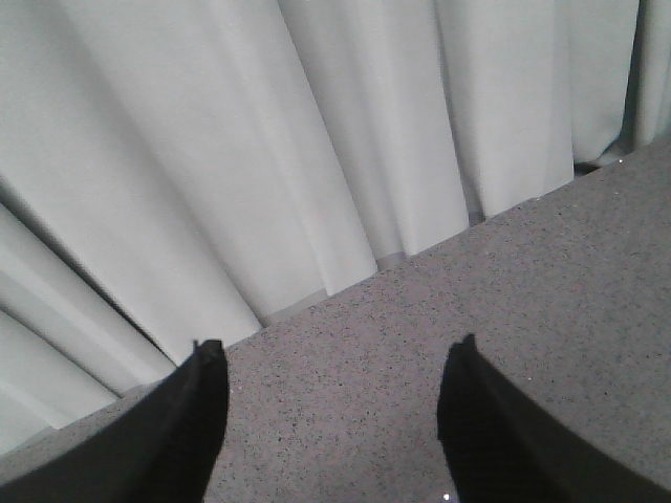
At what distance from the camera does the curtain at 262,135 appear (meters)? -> The depth is 0.462 meters.
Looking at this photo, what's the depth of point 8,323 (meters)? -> Close to 0.480 meters.
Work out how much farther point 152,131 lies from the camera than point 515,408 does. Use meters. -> Point 152,131 is 0.355 meters farther back.
